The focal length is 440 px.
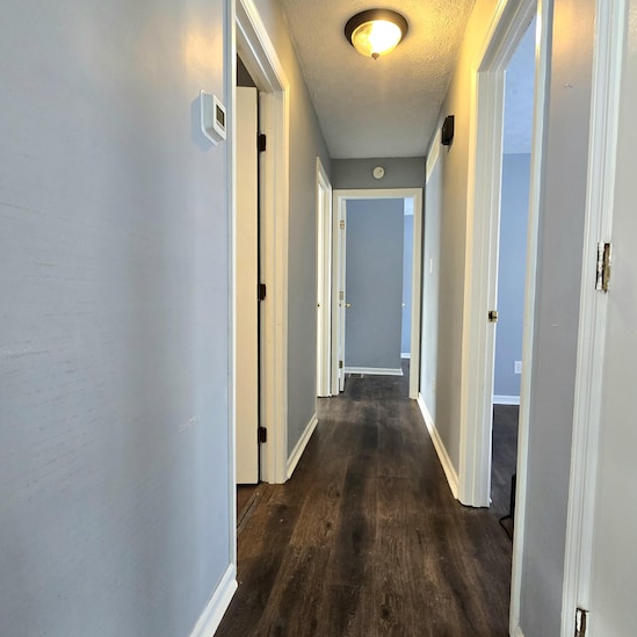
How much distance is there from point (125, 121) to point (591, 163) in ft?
3.07

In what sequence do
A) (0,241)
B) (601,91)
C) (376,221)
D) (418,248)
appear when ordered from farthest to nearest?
1. (376,221)
2. (418,248)
3. (601,91)
4. (0,241)

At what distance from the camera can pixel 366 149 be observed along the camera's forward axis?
13.6 ft

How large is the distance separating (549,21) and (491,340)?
51.0 inches

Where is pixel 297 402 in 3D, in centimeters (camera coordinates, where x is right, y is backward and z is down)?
(-13, -274, 53)

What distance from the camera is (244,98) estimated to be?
225 centimetres

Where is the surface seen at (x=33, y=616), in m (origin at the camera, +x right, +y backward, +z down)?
(-0.42, -0.62, 0.44)

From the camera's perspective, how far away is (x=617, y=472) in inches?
31.4

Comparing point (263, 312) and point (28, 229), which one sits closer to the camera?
point (28, 229)

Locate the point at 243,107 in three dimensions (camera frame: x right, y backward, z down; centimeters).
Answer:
(-38, -225, -107)

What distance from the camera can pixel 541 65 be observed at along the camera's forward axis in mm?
1202

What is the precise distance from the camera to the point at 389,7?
82.5 inches

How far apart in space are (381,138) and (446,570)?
3.38 m

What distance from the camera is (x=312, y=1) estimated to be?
208 cm

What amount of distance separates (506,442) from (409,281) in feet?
15.3

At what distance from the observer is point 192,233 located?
1.18 metres

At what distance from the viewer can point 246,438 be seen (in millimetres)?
2333

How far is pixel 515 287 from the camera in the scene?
4263 mm

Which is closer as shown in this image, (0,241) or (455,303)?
(0,241)

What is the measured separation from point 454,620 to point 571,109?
1.50 metres

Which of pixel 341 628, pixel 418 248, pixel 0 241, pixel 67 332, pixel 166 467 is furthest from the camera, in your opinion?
pixel 418 248

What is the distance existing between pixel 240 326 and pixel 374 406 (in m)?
2.18
